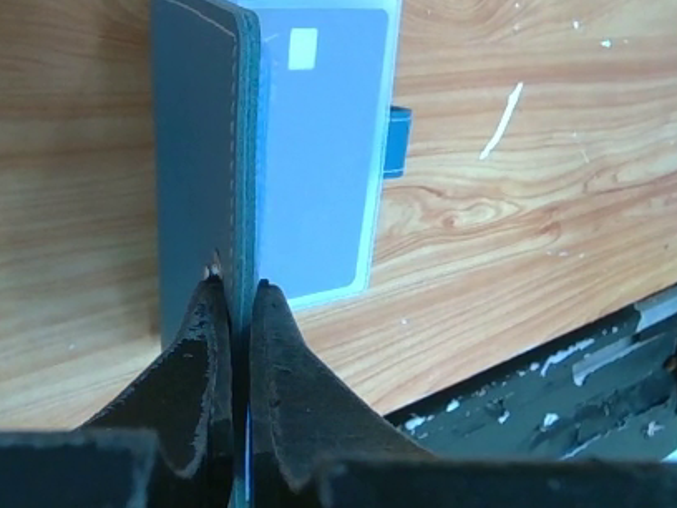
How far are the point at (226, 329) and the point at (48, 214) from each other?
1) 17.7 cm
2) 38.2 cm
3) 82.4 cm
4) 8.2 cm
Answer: 4) 8.2 cm
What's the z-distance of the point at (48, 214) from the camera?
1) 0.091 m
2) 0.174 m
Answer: 2) 0.174 m
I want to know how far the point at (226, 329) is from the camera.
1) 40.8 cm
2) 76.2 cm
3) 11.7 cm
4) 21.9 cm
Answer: 3) 11.7 cm
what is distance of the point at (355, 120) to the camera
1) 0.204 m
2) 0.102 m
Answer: 1) 0.204 m
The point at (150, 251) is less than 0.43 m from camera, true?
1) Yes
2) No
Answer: 1) Yes
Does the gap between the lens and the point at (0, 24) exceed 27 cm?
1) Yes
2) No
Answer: 2) No
